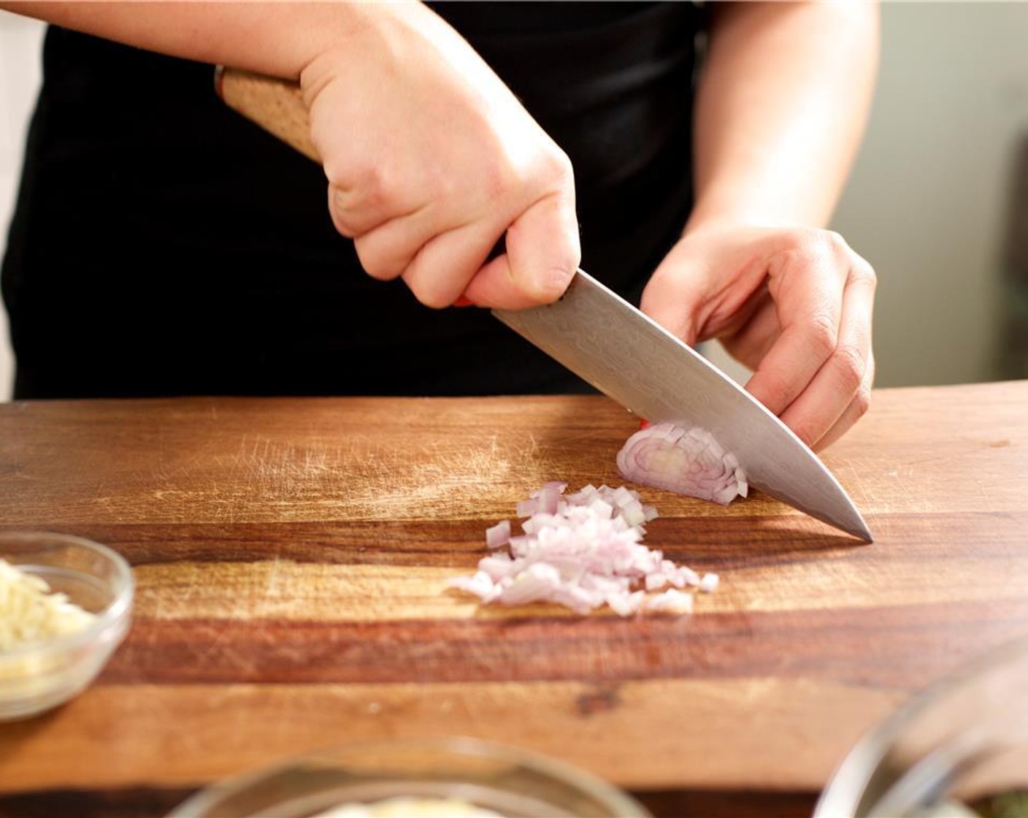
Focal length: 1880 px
Say which is nearer to the lens: the spot at pixel <536, 93> or the chef's knife.
The chef's knife
how far away is the minced shallot pile from the camera in this shot
27.2 in
camera to the wooden knife handle distance pls
30.9 in
Where along the depth axis is the shallot half, counting from the camera?
29.5 in
how about the spot at pixel <403, 261>, is it farther than 70 in from the camera
Answer yes or no.
No
